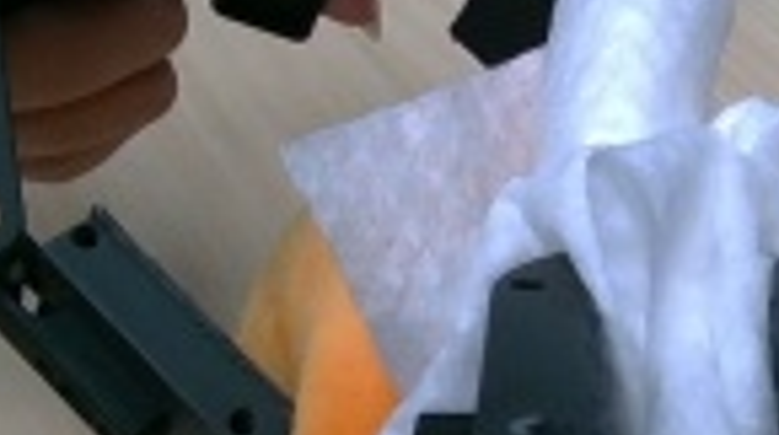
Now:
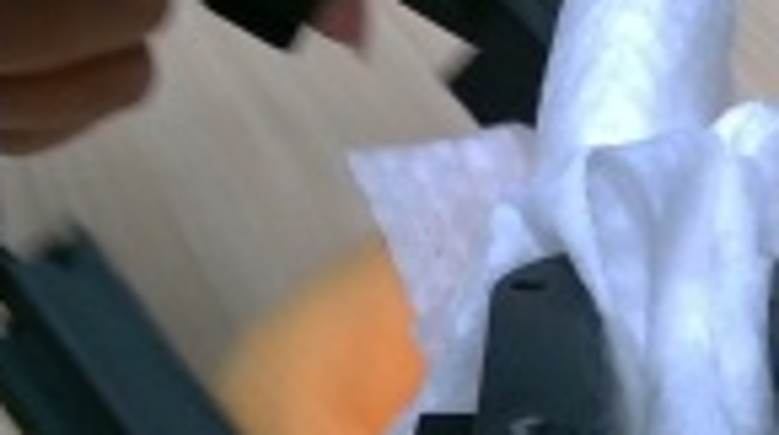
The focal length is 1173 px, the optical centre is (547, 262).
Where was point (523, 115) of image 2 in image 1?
moved
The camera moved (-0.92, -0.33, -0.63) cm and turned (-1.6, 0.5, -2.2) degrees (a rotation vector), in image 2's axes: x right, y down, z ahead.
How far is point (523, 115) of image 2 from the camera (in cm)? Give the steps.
Same point in image 1: it moved, so can't triangulate
Depth by eye ≈ 16.5 cm
